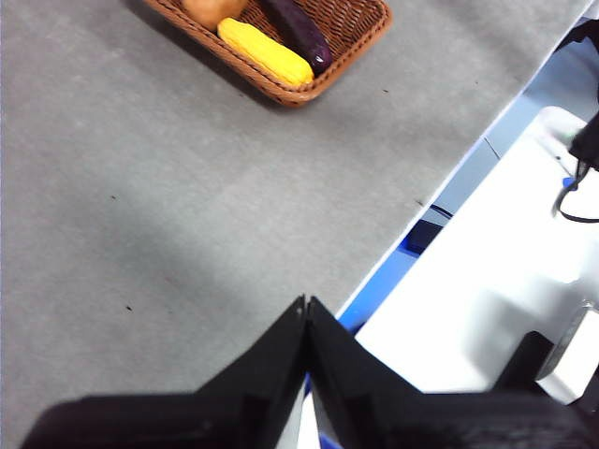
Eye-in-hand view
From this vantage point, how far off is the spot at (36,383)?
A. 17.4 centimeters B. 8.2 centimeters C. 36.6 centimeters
C. 36.6 centimeters
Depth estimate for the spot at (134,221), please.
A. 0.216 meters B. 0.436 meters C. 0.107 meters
B. 0.436 meters
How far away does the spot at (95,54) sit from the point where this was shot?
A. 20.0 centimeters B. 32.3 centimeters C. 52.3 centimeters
C. 52.3 centimeters
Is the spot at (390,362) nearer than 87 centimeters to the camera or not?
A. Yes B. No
A. Yes
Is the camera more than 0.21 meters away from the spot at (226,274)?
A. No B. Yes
B. Yes
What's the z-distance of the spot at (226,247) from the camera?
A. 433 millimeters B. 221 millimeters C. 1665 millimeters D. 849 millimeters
A. 433 millimeters
